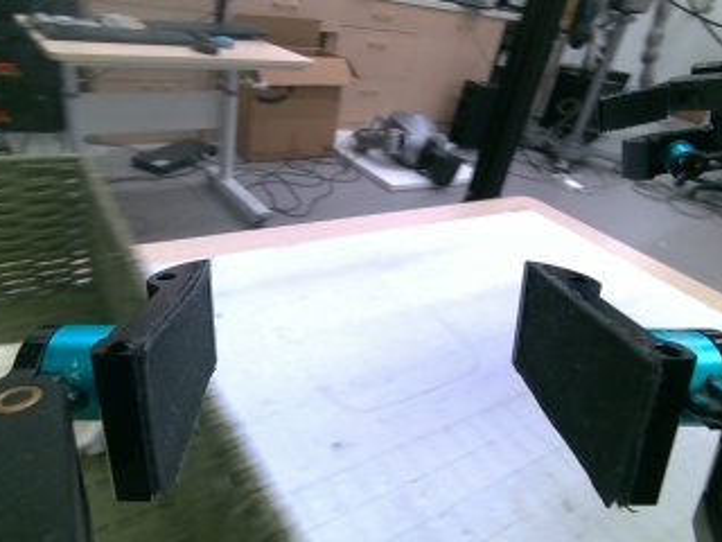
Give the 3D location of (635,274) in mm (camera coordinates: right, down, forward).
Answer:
(330, 4, 621)

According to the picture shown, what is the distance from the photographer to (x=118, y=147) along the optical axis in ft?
7.768

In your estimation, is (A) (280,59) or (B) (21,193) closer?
(B) (21,193)

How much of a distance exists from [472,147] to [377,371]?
310.7cm

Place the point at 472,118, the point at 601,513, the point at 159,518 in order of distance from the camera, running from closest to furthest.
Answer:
1. the point at 159,518
2. the point at 601,513
3. the point at 472,118

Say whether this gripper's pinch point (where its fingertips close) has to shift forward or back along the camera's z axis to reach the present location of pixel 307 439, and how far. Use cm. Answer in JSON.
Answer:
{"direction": "forward", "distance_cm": 20.2}

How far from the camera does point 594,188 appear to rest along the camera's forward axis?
10.279ft

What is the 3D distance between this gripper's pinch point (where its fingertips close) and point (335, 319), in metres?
0.317

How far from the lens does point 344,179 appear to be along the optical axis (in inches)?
100.08

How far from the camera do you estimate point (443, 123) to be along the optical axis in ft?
11.680

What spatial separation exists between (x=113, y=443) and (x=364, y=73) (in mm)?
3172

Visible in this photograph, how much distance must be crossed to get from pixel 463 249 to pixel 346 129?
8.793ft

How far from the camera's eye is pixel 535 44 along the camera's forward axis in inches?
54.09

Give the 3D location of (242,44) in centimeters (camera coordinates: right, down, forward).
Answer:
(-42.2, -80.5, 170.2)

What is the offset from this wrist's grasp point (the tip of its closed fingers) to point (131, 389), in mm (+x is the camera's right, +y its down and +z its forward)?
(-31, 9, -48)

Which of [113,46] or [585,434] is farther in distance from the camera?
[113,46]

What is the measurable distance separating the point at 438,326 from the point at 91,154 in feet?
7.712

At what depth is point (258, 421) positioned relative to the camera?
31.9cm

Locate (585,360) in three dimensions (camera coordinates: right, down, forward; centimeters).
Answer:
(3.7, 1.5, 8.5)

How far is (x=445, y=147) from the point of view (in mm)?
2635

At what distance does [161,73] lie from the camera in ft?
6.024

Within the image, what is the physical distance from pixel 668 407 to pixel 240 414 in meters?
0.289

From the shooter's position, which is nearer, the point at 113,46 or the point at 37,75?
the point at 113,46

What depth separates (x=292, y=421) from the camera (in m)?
0.325

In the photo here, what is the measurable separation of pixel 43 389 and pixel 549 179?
333.9 cm

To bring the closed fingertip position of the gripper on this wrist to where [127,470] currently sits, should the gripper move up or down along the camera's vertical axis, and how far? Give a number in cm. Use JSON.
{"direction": "down", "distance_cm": 2.2}

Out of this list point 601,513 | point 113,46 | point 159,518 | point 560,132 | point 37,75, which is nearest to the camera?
point 159,518
